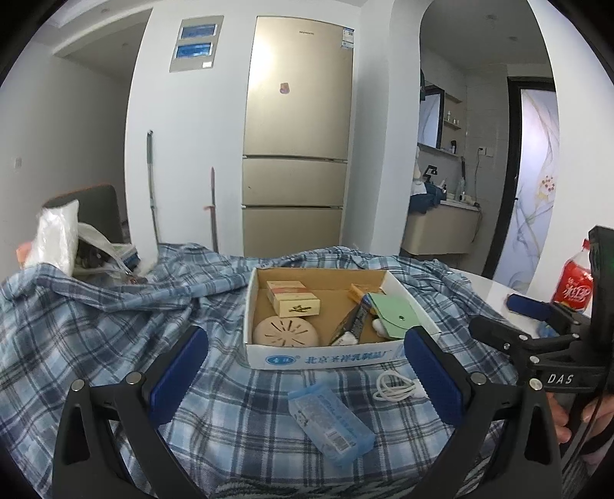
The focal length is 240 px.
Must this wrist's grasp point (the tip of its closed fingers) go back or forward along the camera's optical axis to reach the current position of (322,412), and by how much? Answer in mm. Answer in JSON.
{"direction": "forward", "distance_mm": 43}

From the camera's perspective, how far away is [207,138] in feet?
4.427

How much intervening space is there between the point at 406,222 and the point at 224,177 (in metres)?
1.307

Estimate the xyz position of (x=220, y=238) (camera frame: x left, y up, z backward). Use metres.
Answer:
(0.641, 0.155, -1.657)

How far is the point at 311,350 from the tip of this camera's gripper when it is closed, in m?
0.117

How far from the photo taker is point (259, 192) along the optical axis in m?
1.114

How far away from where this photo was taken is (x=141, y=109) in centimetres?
111.2

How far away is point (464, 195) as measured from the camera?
171.7 cm

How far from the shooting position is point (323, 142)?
1.073 metres

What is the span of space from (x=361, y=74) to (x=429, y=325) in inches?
71.81

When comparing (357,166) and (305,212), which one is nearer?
(305,212)

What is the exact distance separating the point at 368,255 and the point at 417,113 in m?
1.249

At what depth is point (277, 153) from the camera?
1051 mm

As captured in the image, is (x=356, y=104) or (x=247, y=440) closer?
(x=247, y=440)

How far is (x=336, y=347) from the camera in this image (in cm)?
23.5

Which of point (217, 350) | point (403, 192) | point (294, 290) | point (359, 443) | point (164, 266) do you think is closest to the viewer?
point (359, 443)

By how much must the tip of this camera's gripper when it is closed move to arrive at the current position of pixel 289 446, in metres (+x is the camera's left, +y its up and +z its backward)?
(0.016, -0.132, -0.029)

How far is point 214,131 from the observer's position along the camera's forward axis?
4.403 ft

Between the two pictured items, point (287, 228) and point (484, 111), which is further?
point (484, 111)

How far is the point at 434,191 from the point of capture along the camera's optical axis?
1.375 m

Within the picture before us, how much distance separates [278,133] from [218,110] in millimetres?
672

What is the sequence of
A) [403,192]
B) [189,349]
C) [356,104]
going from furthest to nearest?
[356,104] → [403,192] → [189,349]

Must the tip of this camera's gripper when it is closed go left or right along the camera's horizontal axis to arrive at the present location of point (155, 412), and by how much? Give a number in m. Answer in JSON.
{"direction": "left", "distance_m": 0.047}

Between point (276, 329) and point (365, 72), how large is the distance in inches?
70.83

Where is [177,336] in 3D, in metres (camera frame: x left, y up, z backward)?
(0.167, -0.099, -0.258)

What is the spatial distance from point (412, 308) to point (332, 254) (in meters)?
0.209

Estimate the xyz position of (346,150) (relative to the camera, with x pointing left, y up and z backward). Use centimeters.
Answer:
(-20.3, 55.8, -111.3)
